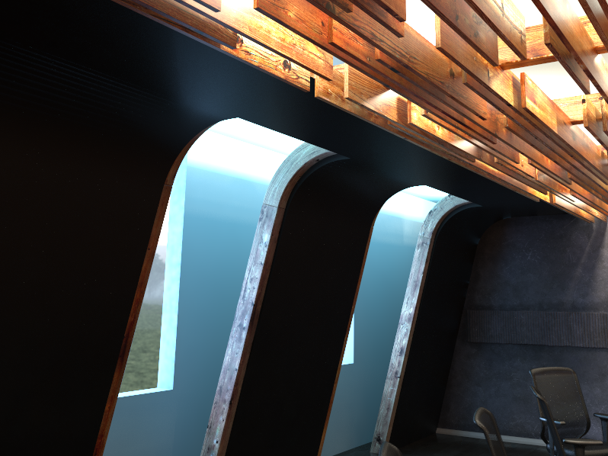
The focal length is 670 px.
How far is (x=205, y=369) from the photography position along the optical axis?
22.2 ft

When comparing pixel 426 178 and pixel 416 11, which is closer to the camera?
pixel 416 11

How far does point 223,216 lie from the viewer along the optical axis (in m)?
7.07

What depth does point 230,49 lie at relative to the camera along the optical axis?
2.90 m

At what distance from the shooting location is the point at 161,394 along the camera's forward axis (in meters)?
6.31

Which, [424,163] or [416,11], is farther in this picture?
[424,163]

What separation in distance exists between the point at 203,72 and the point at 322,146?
1790 millimetres

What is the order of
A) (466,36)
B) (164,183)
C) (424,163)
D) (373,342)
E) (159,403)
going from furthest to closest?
1. (373,342)
2. (159,403)
3. (424,163)
4. (164,183)
5. (466,36)

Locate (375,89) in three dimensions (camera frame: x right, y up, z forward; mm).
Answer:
(404, 784, 3727)

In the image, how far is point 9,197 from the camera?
383 cm

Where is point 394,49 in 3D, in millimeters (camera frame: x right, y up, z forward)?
(395, 781, 2848)

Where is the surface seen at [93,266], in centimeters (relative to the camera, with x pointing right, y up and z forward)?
(-134, -24, 441)

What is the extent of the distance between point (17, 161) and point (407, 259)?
7653mm

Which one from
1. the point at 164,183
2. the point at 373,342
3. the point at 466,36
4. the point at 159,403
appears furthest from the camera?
the point at 373,342

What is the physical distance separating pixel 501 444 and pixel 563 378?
2.86 metres

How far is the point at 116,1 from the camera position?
2391 mm

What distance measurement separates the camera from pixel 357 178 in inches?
248

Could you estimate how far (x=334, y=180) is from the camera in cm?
614

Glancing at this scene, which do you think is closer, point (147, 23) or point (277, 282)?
point (147, 23)

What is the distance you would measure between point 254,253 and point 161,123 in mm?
1918

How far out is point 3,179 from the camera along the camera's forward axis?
3776 millimetres

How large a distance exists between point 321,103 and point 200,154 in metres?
3.01

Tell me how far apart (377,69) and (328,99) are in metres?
0.59
